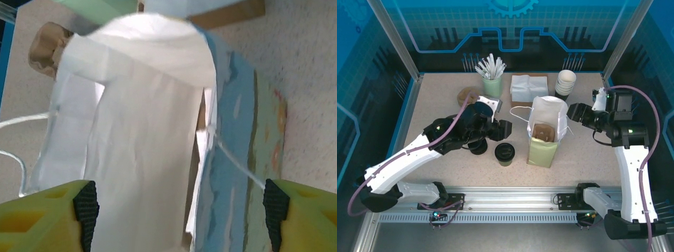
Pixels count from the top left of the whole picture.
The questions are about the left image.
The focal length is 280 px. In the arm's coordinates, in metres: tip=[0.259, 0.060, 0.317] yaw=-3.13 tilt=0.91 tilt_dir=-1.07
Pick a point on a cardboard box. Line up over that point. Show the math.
Cardboard box: at (228, 17)
Where the gripper would land: (307, 181)
Gap right in the picture ≈ -0.078 m
Gap up in the picture ≈ 0.245 m
Picture right, in the arm's axes = (cos(yaw), sin(yaw)) = (cos(-3.13), sin(-3.13)) = (-1.000, -0.012)
Picture up, in the arm's axes = (-sin(yaw), cos(yaw)) = (0.012, -1.000)
Move = gap right × picture right + gap up × picture up = -0.078 × (-1.000, -0.012) + 0.245 × (0.012, -1.000) = (0.081, -0.244) m
New position = tip + move = (0.259, 0.060) + (0.081, -0.244) = (0.340, -0.184) m
Distance to move = √(0.081² + (-0.244)²) = 0.257 m
Lined up to begin with (within 0.02 m)? 0.257 ≥ 0.02, so no
